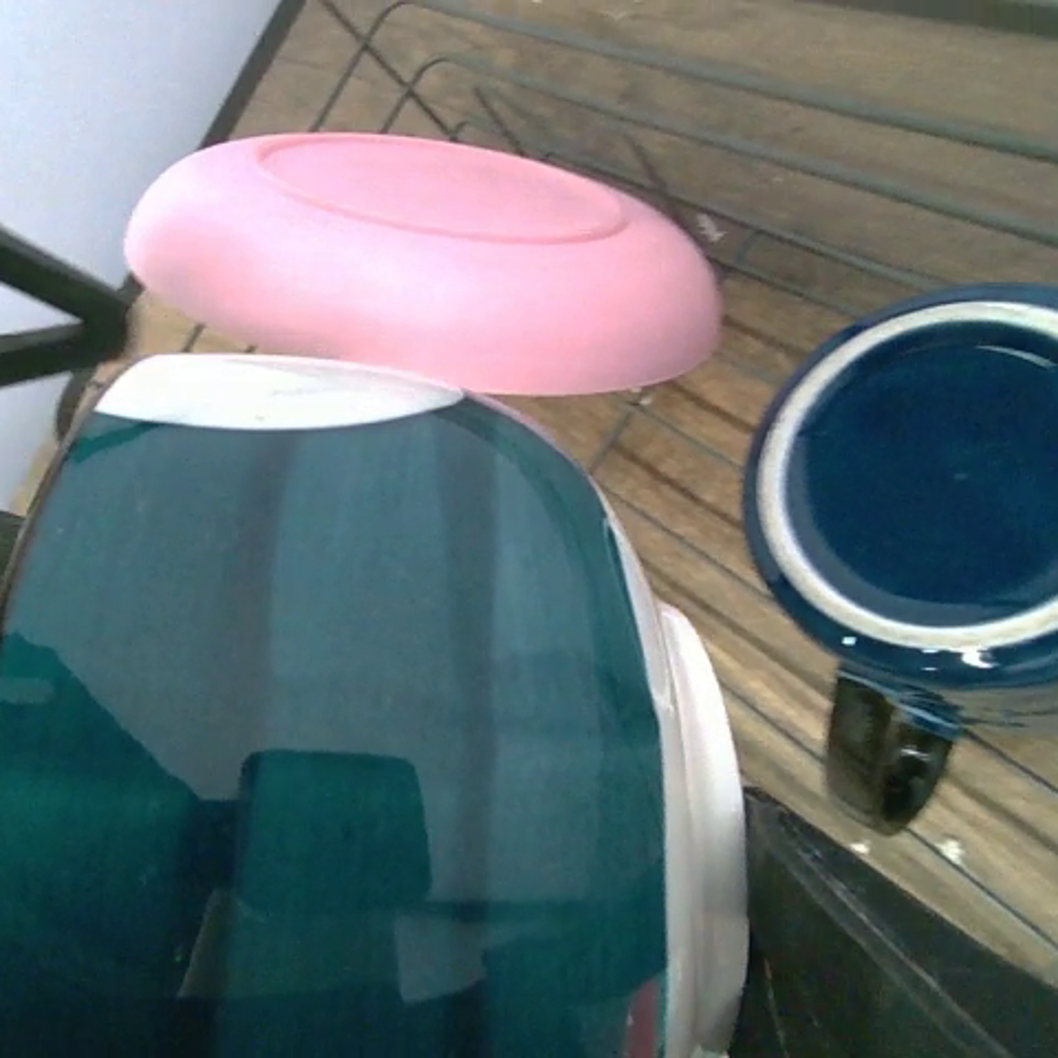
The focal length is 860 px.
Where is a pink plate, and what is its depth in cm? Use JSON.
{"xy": [481, 270], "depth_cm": 22.0}
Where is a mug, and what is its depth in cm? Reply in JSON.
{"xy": [931, 494], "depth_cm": 16.7}
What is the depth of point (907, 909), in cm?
6.6
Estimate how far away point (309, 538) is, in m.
0.08
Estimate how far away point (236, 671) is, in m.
0.07
